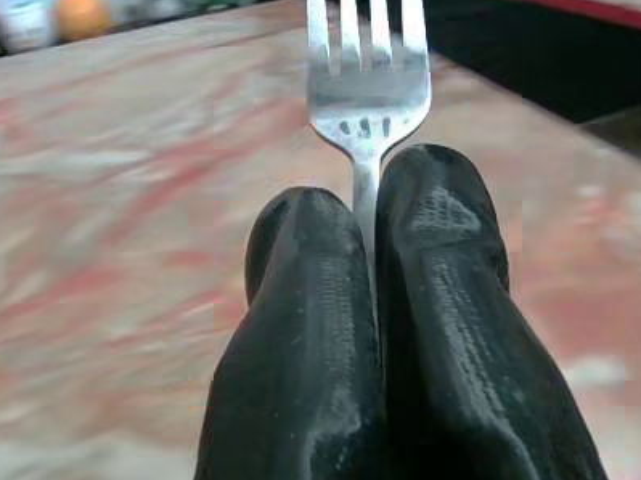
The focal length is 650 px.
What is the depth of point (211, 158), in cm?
44.0
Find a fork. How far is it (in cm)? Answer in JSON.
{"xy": [368, 106], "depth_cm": 12.0}
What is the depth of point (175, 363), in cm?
27.2
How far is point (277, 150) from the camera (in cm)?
43.7
